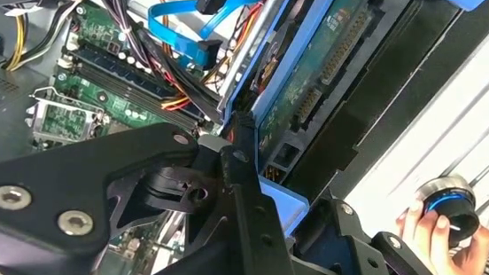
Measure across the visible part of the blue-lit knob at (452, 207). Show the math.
Physical size ≈ 7.7 cm
Edges: (433, 179), (471, 235)
Size in the image = √((471 - 433)² + (235 - 179)²) = 68 px
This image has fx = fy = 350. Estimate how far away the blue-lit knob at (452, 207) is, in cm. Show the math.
Distance = focal length × physical size / size in the image = 350 × 7.7 / 68 = 39.6 cm
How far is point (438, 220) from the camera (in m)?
0.398
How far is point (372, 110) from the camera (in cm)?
11.2
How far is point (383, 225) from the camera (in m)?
0.468
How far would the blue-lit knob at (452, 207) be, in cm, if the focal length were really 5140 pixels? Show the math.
Distance = focal length × physical size / size in the image = 5140 × 7.7 / 68 = 582.0 cm
